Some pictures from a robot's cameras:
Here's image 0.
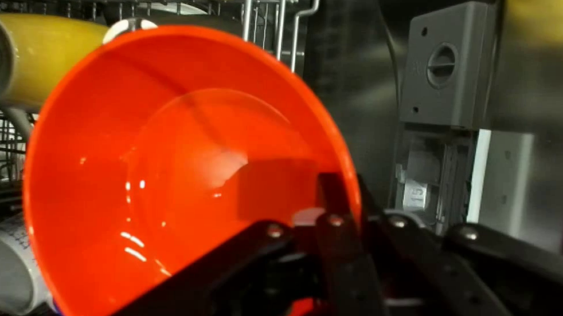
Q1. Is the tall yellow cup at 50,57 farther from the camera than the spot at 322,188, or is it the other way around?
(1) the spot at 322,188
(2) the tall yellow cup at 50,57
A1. (2) the tall yellow cup at 50,57

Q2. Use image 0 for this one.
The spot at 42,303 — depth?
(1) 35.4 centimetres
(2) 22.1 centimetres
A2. (1) 35.4 centimetres

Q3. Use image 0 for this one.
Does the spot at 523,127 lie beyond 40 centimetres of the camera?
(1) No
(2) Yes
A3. (1) No

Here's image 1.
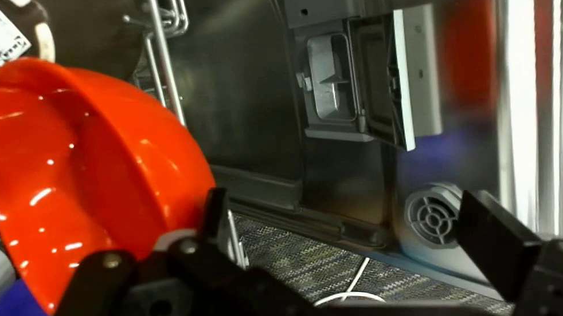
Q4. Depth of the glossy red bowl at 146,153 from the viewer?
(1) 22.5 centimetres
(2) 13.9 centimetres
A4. (2) 13.9 centimetres

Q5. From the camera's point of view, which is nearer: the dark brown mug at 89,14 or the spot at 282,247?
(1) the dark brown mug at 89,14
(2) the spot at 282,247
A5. (1) the dark brown mug at 89,14

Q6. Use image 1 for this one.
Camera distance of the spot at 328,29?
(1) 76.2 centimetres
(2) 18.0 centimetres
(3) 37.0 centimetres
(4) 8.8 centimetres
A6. (3) 37.0 centimetres

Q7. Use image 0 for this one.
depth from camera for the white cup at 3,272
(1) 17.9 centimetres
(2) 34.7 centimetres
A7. (2) 34.7 centimetres

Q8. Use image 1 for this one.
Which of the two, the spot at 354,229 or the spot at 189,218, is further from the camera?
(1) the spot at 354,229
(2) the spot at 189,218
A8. (1) the spot at 354,229

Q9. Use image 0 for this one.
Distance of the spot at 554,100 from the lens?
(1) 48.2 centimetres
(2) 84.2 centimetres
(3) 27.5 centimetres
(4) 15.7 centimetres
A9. (3) 27.5 centimetres

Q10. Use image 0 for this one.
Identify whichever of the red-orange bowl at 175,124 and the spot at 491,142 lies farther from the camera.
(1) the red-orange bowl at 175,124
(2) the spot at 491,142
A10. (2) the spot at 491,142

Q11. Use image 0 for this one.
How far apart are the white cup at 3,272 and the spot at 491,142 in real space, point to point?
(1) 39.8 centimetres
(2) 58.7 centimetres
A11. (1) 39.8 centimetres

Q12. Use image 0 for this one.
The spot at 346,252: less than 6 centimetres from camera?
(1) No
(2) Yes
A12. (1) No

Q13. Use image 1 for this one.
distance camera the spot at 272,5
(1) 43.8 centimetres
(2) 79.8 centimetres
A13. (1) 43.8 centimetres

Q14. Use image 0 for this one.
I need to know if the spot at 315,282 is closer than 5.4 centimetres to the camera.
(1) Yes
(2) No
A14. (2) No

